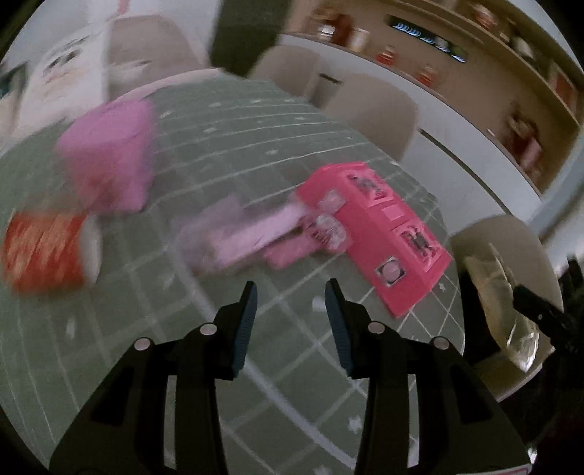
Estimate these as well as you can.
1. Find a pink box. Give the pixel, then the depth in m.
(109, 157), 0.117 m
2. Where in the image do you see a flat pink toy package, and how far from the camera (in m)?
(380, 234), 0.204 m
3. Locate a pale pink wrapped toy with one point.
(248, 234)
